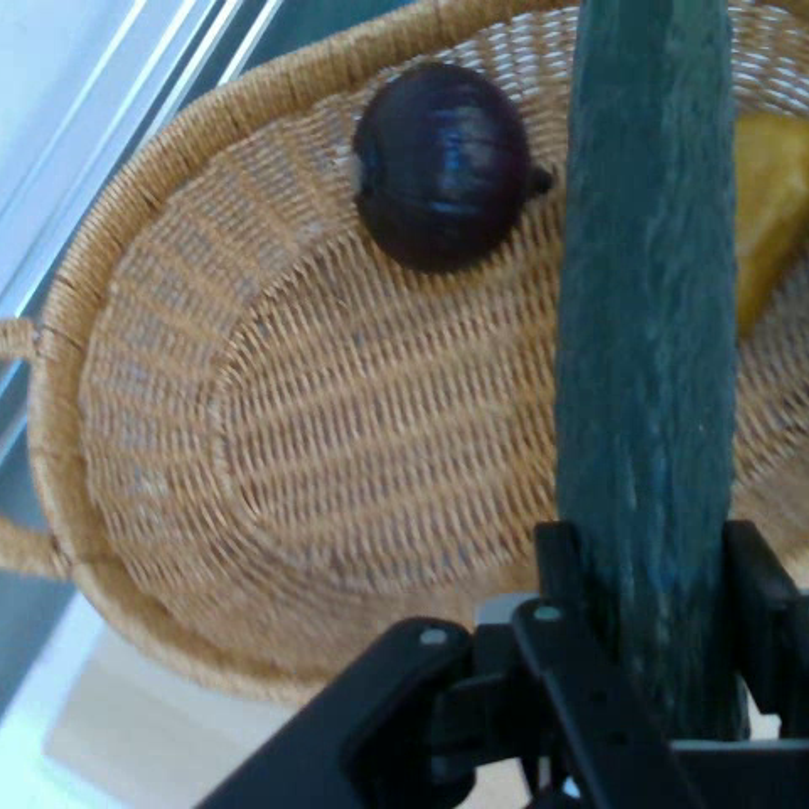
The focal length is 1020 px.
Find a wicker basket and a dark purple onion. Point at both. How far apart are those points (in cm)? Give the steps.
Wicker basket: pixel (292, 430), depth ≈ 44.7 cm
Dark purple onion: pixel (449, 176), depth ≈ 39.1 cm
Offset in the image plane ≈ 12.1 cm
Depth offset = 44.7 - 39.1 = 5.6 cm
Total distance = √(offset in the image plane² + depth offset²) = √(12.1² + 5.6²) = 13.3 cm
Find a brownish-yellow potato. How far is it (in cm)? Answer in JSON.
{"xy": [779, 147], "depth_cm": 37.4}
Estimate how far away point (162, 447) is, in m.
0.443
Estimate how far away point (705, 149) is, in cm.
18.2
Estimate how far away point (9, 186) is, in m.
0.549
